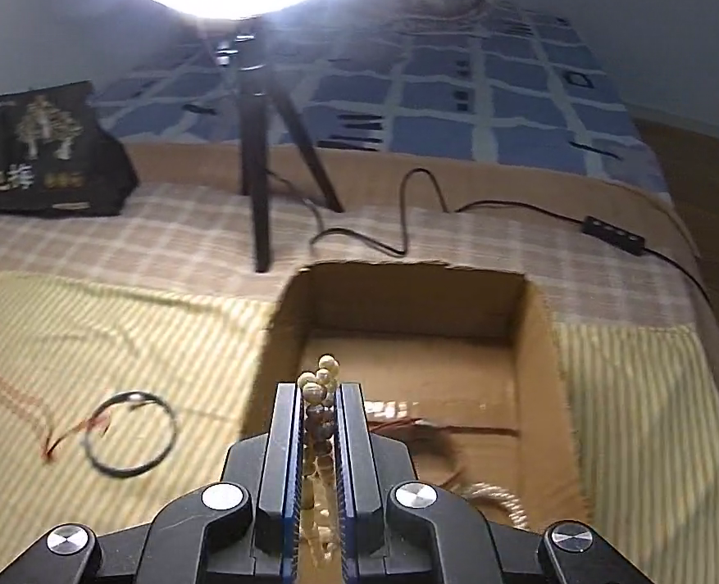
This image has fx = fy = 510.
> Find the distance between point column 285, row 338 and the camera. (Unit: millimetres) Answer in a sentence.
From where the picture was taken, point column 285, row 338 is about 330 mm away.
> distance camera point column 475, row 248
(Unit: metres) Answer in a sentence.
The z-distance from the camera to point column 475, row 248 is 0.457 m.
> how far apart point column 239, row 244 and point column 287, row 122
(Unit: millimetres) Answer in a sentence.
Measured in 3D, the distance from point column 239, row 244 to point column 287, row 122 is 124 mm.
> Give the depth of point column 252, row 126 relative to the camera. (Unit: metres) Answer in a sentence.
Looking through the camera, point column 252, row 126 is about 0.403 m away.
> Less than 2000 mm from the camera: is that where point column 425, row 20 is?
yes
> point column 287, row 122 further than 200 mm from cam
yes
